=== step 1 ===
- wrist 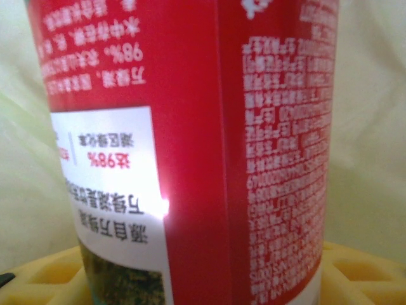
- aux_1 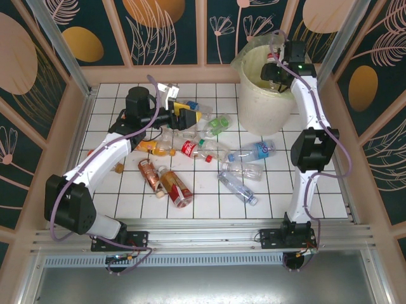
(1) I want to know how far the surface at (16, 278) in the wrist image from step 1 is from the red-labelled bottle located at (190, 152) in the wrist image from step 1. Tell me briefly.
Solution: 5.6 centimetres or so.
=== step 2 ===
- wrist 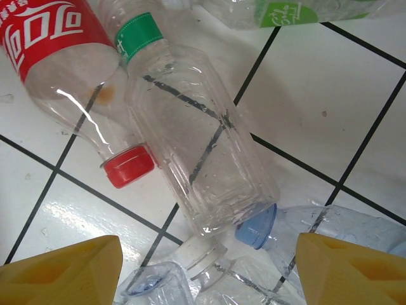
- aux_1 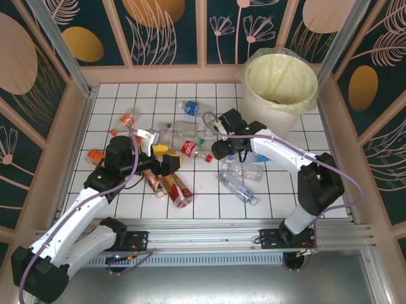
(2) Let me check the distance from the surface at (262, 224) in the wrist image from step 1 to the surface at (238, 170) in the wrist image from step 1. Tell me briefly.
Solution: About 1.3 centimetres, straight-line.
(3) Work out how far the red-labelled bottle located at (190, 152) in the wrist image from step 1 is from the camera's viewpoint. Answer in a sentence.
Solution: It's roughly 4.7 centimetres from the lens.
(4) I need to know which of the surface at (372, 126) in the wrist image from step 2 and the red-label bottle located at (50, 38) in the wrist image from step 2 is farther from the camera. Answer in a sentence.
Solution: That would be the surface at (372, 126) in the wrist image from step 2.
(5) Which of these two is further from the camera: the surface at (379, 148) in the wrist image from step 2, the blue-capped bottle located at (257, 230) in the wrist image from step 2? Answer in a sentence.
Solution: It's the surface at (379, 148) in the wrist image from step 2.
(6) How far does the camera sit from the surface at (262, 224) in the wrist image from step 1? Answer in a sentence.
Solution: I'd say 5.2 centimetres.
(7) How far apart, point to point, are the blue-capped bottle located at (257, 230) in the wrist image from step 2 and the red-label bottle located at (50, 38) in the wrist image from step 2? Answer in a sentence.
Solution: That's roughly 15.9 centimetres.
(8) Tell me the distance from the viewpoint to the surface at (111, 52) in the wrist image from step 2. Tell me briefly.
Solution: Maybe 15.4 centimetres.
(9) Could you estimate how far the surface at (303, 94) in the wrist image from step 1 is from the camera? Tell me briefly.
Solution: Approximately 5.2 centimetres.
